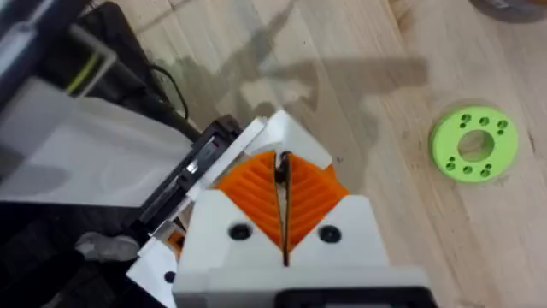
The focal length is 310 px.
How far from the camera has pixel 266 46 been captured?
0.370 metres

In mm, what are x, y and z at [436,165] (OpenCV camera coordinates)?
(192, 19, 377)

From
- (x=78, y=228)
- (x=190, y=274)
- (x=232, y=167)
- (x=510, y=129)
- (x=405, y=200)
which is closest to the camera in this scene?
(x=190, y=274)

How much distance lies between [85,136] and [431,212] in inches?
15.23

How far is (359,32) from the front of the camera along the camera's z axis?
0.354m

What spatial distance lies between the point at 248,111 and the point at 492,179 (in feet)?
1.006

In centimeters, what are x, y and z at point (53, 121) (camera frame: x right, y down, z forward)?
(-8.7, -1.1, 12.1)

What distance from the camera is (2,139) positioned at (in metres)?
0.114

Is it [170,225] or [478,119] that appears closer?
[170,225]

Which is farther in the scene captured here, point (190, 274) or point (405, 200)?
point (405, 200)

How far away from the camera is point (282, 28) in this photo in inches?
14.30

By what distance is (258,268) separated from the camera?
0.331 feet

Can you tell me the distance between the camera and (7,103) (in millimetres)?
103

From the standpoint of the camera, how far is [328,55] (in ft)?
1.193

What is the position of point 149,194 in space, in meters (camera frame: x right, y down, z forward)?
(-0.086, 0.030, 0.209)

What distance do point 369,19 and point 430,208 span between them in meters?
0.241

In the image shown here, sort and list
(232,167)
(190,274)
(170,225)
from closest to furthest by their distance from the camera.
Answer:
(190,274) < (232,167) < (170,225)

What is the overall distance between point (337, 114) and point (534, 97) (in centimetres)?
21.6

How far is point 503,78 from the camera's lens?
346mm

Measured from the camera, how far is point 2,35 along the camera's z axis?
9.2 cm

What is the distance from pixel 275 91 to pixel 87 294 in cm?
174.0

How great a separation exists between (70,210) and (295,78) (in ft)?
5.312

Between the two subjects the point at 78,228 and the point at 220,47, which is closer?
the point at 220,47
